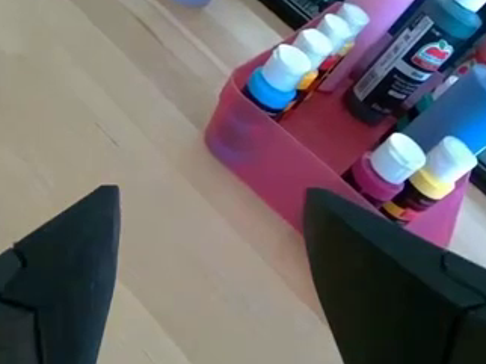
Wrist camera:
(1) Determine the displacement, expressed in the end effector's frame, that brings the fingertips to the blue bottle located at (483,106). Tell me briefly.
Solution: Move 20.8 cm right, 5.2 cm down and 22.8 cm forward.
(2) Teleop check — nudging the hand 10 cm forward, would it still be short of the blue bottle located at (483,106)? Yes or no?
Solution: yes
